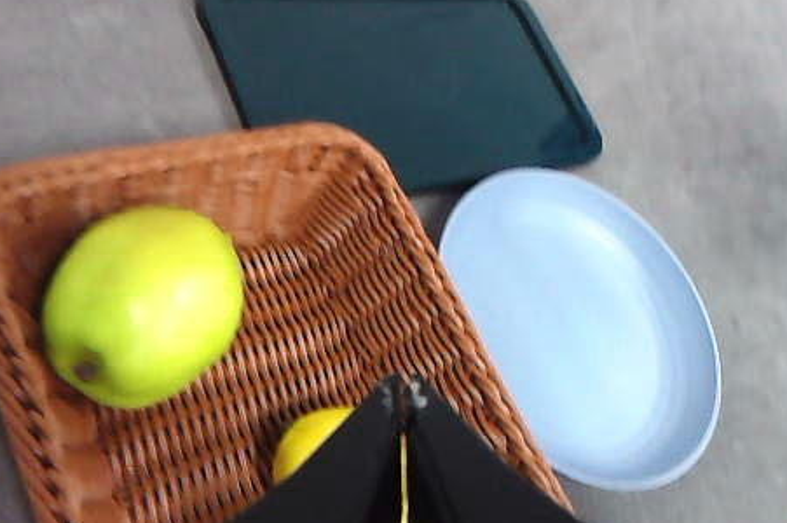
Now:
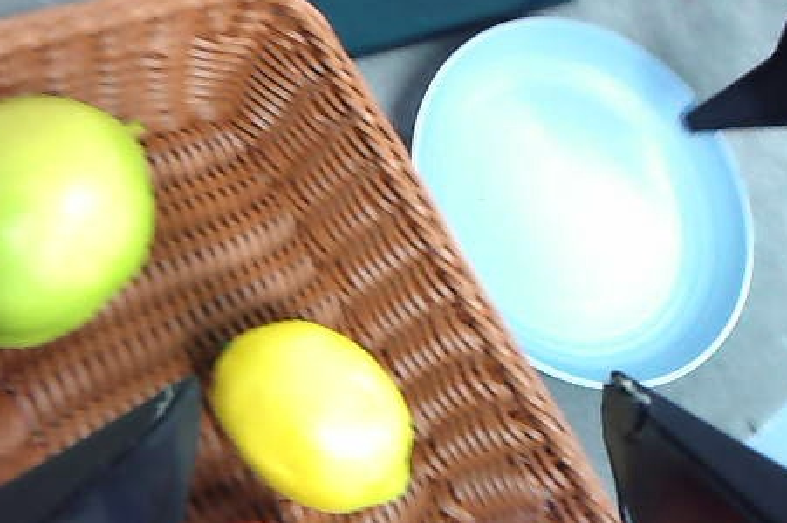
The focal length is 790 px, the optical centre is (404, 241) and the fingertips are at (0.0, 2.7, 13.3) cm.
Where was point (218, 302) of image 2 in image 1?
[279, 390]
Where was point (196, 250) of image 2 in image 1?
[264, 344]
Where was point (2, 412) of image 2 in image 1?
[100, 465]
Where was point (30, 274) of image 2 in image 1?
[150, 344]
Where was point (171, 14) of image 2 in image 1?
[267, 152]
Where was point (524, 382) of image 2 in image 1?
[543, 479]
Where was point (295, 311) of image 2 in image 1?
[343, 403]
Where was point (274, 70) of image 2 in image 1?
[342, 201]
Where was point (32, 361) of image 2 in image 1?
[125, 426]
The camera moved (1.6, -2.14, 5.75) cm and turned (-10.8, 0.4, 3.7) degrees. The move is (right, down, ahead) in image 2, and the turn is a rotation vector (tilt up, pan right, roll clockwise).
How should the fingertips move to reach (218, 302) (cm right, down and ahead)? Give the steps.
Match in image 1: (279, 390)
Lens distortion: small
Corrected for the turn = (279, 390) rotated by (10.8, -0.4, -3.7) degrees = (281, 247)
Parallax in x = 281 - 218 = 63 px
Pixels from centre = 281 - 404 = -123 px
Depth = (focal length * move right - pixels from centre * move ahead) / parallax = (790 * 1.6 - (-123) * 5.75) / 63 = (1264 - (-707.25)) / 63 = 1971.25 / 63 = 31.3 cm
Right of the camera = (x - centre x) * depth / focal length = (218 - 404) * 31.3 / 790 = -7.4 cm
Down from the camera = (y - centre y) * depth / focal length = (302 - 241) * 31.3 / 790 = 2.4 cm
From the fingertips = (right, down, depth) - fingertips = (-7.4, 2.4, 31.3) - (0.0, 2.7, 13.3) = (-7.4, -0.3, 18.0) cm
Between the fingers? no
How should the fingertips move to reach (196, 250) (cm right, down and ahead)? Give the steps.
Match in image 1: (264, 344)
Lens distortion: small
Corrected for the turn = (264, 344) rotated by (10.8, -0.4, -3.7) degrees = (261, 204)
Parallax in x = 261 - 196 = 65 px
Pixels from centre = 261 - 404 = -143 px
Depth = (focal length * move right - pixels from centre * move ahead) / parallax = (790 * 1.6 - (-143) * 5.75) / 65 = (1264 - (-822.25)) / 65 = 2086.25 / 65 = 32.1 cm
Right of the camera = (x - centre x) * depth / focal length = (196 - 404) * 32.1 / 790 = -8.5 cm
Down from the camera = (y - centre y) * depth / focal length = (250 - 241) * 32.1 / 790 = 0.4 cm
From the fingertips = (right, down, depth) - fingertips = (-8.5, 0.4, 32.1) - (0.0, 2.7, 13.3) = (-8.5, -2.3, 18.8) cm
Between the fingers? no
